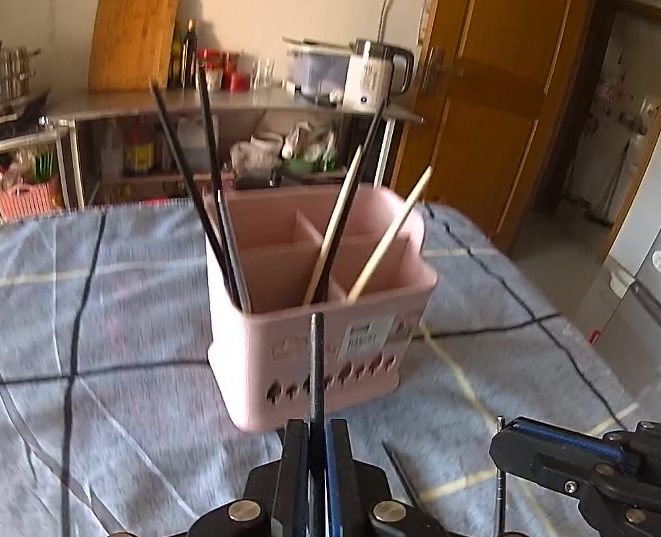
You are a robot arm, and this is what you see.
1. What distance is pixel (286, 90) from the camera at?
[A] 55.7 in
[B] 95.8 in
A
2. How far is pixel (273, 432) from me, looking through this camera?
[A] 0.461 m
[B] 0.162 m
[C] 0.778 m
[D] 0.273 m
D
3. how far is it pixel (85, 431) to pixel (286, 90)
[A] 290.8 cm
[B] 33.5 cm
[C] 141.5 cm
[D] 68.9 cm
C
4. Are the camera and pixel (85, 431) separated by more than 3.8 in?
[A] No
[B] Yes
B
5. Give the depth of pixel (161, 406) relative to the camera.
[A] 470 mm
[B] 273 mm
B
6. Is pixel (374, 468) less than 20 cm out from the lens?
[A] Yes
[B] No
A
